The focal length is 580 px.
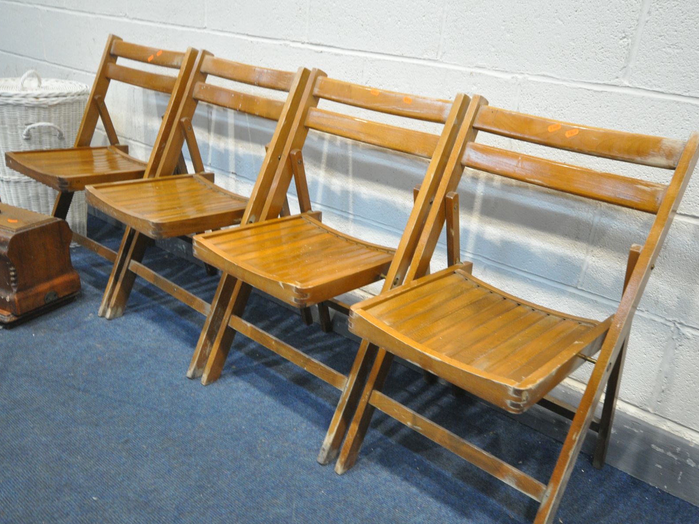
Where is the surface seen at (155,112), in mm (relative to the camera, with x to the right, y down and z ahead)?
(-878, -680, 2647)

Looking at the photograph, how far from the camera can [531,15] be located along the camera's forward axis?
1515 millimetres

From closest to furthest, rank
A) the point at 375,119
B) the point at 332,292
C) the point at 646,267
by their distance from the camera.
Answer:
the point at 646,267
the point at 332,292
the point at 375,119

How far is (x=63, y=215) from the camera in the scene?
2294 millimetres

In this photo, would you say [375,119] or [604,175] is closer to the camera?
[604,175]

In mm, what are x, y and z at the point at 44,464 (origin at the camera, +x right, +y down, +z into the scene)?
(-740, 492, 1419)

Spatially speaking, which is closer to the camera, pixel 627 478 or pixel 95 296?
pixel 627 478

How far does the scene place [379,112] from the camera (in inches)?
71.7

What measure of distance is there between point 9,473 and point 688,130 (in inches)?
70.4

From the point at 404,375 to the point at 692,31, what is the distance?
4.06 feet

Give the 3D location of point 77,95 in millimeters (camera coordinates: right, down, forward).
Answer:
(-1147, -704, 2470)

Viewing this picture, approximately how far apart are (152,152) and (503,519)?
1.63m

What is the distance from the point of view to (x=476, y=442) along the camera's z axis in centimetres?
162

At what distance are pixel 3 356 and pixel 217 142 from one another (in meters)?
1.13

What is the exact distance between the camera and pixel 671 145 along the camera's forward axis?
1192 millimetres

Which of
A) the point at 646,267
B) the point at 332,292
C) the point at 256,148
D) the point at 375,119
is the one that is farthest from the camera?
the point at 256,148

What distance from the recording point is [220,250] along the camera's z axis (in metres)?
1.50

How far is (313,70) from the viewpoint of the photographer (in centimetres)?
174

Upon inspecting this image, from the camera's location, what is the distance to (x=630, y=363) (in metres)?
1.55

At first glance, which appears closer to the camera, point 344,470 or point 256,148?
point 344,470

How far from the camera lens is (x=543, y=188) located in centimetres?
160

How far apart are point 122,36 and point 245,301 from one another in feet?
5.30

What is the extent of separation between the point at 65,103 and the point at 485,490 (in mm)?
2197
